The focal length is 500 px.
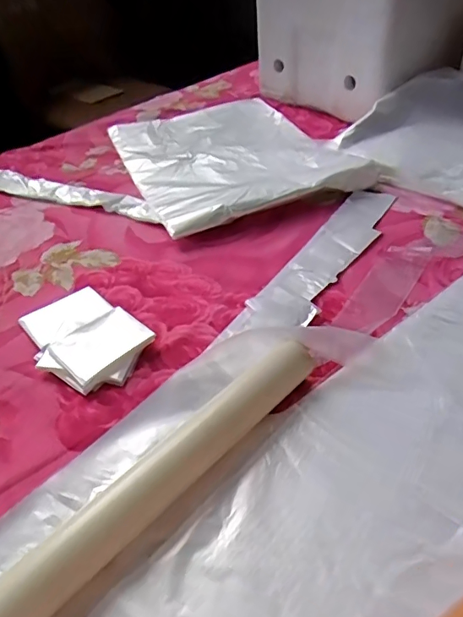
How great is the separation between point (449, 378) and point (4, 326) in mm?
441

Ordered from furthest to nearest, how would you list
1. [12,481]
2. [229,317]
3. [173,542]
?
[229,317] → [12,481] → [173,542]

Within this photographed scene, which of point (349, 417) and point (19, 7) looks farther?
point (19, 7)

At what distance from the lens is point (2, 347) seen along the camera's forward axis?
49.5cm

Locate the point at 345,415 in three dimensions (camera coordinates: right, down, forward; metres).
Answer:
(0.096, 0.090, 0.418)

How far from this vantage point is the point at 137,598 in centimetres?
32.6

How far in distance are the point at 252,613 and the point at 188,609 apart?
0.041 meters

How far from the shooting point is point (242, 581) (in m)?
0.329

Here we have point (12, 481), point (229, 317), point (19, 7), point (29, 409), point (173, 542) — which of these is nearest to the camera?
point (173, 542)

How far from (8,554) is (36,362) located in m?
0.177

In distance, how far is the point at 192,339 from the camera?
19.57 inches

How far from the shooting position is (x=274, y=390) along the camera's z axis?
426 mm

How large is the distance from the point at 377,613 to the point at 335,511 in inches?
2.67

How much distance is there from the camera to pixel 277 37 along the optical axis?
33.49 inches

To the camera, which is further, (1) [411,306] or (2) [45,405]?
(1) [411,306]

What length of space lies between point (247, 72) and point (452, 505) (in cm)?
96.1

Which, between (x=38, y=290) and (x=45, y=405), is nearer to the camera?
(x=45, y=405)

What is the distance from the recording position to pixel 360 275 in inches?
21.85

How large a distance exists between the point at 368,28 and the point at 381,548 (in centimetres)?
72.9

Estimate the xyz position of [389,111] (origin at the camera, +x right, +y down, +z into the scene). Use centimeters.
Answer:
(24.2, -30.1, 75.6)

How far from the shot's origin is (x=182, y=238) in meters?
0.618

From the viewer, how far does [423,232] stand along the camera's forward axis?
61.3cm

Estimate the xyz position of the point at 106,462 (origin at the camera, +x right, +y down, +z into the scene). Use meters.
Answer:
(-0.099, 0.123, 0.395)
